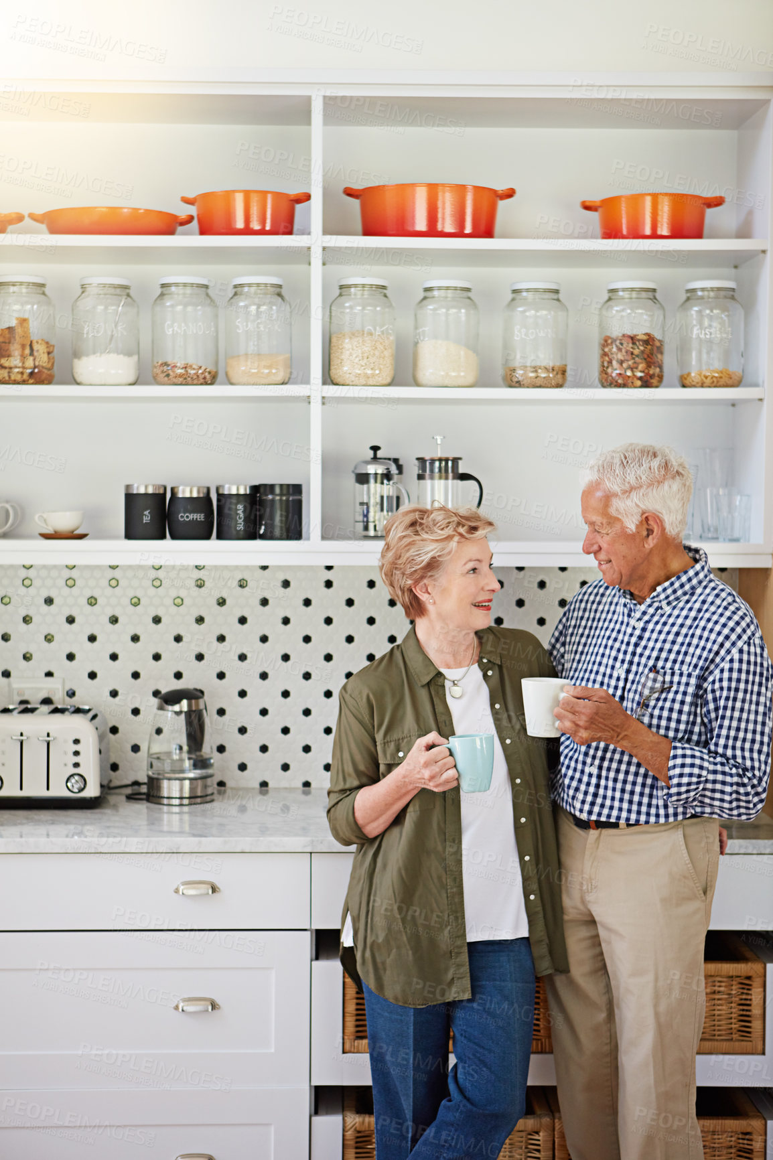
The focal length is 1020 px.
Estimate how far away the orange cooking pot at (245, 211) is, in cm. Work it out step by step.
Edges: (181, 200), (309, 200)
Physical size ≈ 28.6 cm
Size in the image = 309 − 181 = 128 px
Distance from the camera = focal length × physical size ÷ size in the image = 1020 × 28.6 ÷ 128 = 227.9 cm
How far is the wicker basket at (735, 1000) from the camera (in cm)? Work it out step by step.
Edges: (735, 933), (731, 1053)
Physical size ≈ 25.0 cm
Size in the image = √((735 − 731)² + (1053 − 933)²) = 120 px
Distance from the camera = focal length × physical size ÷ size in the image = 1020 × 25.0 ÷ 120 = 212.5 cm
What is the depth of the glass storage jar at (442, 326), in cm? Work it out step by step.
Edges: (447, 280), (445, 386)
Physical size ≈ 24.3 cm
Size in the image = √((447 − 445)² + (386 − 280)²) = 106 px
Distance from the camera = focal length × physical size ÷ size in the image = 1020 × 24.3 ÷ 106 = 233.8 cm
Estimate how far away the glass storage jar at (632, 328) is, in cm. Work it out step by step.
Edges: (631, 281), (631, 387)
Physical size ≈ 24.4 cm
Size in the image = 387 − 281 = 106 px
Distance from the camera = focal length × physical size ÷ size in the image = 1020 × 24.4 ÷ 106 = 234.8 cm
